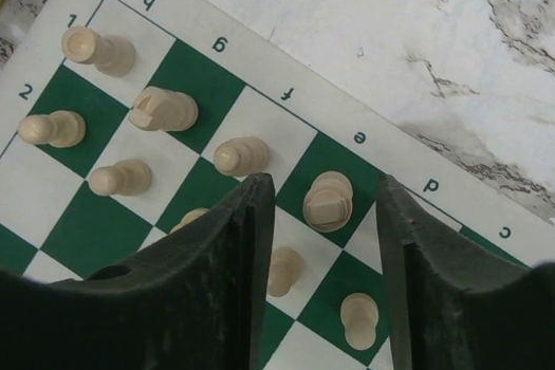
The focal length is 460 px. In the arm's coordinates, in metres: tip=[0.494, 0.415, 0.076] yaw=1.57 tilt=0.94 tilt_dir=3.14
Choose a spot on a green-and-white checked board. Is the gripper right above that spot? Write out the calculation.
Green-and-white checked board: at (8, 211)
Where the gripper would land: (326, 179)
Offset right in the picture ≈ -0.141 m
Offset up in the picture ≈ -0.014 m
Picture right, in the arm's axes = (cos(yaw), sin(yaw)) = (cos(1.57), sin(1.57)) = (0.001, 1.000)
Picture up, in the arm's axes = (-sin(yaw), cos(yaw)) = (-1.000, 0.001)
Move = offset right × picture right + offset up × picture up = -0.141 × (0.001, 1.000) + (-0.014) × (-1.000, 0.001) = (0.014, -0.141) m
Goal = tip + move = (0.494, 0.415) + (0.014, -0.141) = (0.508, 0.274) m
Distance to move = √(0.014² + (-0.141)²) = 0.142 m
Lined up (within 0.02 m)? 0.142 ≥ 0.02, so no
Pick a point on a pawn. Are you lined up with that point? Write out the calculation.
Pawn: at (55, 128)
Where the gripper would land: (326, 179)
Offset right in the picture ≈ -0.110 m
Offset up in the picture ≈ 0.021 m
Picture right, in the arm's axes = (cos(yaw), sin(yaw)) = (cos(1.57), sin(1.57)) = (0.001, 1.000)
Picture up, in the arm's axes = (-sin(yaw), cos(yaw)) = (-1.000, 0.001)
Move = offset right × picture right + offset up × picture up = -0.110 × (0.001, 1.000) + 0.021 × (-1.000, 0.001) = (-0.021, -0.110) m
Goal = tip + move = (0.494, 0.415) + (-0.021, -0.110) = (0.473, 0.305) m
Distance to move = √((-0.021)² + (-0.110)²) = 0.112 m
Lined up (within 0.02 m)? 0.112 ≥ 0.02, so no
